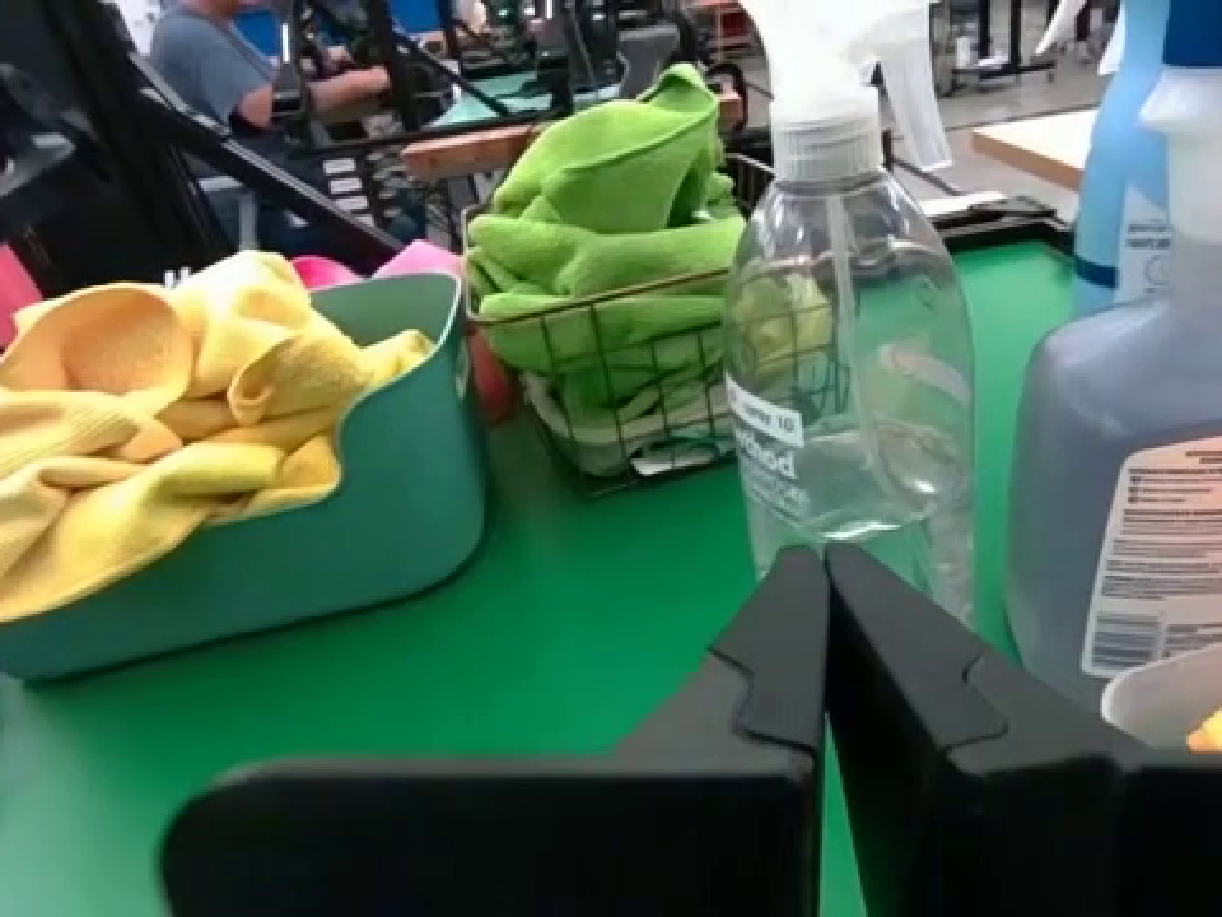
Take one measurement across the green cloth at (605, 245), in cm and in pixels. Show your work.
Physical size: about 15.6 cm
Endpoints: (576, 116), (644, 411)
Size in the image = sqrt((644 - 576)^2 + (411 - 116)^2) = 303 px
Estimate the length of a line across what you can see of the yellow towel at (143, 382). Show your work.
Physical size: about 10.9 cm
Endpoints: (103, 286), (203, 523)
Size in the image = sqrt((203 - 103)^2 + (523 - 286)^2) = 257 px
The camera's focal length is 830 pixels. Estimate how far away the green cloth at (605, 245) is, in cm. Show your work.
Distance = focal length * physical size / size in the image = 830 * 15.6 / 303 = 42.7 cm
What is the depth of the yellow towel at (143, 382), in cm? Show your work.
Distance = focal length * physical size / size in the image = 830 * 10.9 / 257 = 35.2 cm
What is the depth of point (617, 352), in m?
0.42
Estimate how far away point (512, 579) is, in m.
0.43
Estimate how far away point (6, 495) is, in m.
0.34
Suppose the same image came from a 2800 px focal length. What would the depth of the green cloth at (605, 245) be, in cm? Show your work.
Distance = focal length * physical size / size in the image = 2800 * 15.6 / 303 = 144.2 cm
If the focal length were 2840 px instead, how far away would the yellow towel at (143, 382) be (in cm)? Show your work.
Distance = focal length * physical size / size in the image = 2840 * 10.9 / 257 = 120.5 cm
